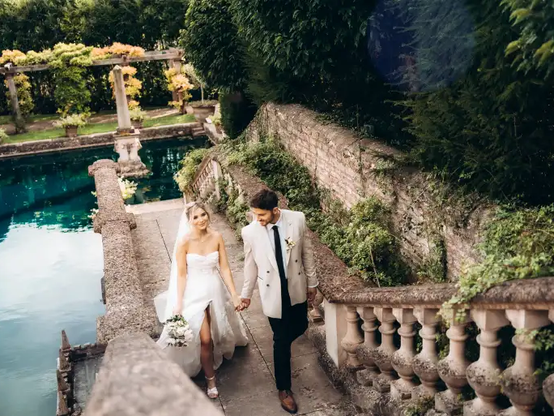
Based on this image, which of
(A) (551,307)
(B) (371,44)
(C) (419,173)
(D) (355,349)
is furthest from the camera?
(B) (371,44)

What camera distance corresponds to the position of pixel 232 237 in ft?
29.4

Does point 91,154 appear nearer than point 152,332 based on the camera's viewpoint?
No

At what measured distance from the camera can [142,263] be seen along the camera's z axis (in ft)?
27.1

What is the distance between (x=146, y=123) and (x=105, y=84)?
371 cm

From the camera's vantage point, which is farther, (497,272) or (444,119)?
(444,119)

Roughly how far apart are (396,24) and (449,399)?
4.78m

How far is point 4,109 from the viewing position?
27923 millimetres

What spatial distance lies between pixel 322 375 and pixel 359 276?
2.88 ft

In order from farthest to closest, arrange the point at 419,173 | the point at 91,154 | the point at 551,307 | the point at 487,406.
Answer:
the point at 91,154 → the point at 419,173 → the point at 487,406 → the point at 551,307

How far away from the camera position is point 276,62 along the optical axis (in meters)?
8.35

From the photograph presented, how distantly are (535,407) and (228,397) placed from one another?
260 cm

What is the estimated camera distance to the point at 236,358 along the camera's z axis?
5.60m

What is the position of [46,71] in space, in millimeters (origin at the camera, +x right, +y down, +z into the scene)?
(-9650, -5698, 26835)

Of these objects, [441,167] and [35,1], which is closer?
[441,167]

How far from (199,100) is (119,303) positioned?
24.1 m

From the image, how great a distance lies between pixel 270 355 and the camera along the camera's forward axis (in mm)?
5605

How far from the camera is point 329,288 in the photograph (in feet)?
15.8

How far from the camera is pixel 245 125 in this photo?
13069mm

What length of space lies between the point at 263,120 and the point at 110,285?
5370 mm

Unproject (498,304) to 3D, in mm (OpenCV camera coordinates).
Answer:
(1044, 454, 3026)

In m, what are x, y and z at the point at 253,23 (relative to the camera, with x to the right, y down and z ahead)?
(-0.31, -2.45, 8.51)

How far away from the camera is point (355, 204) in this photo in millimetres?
6854
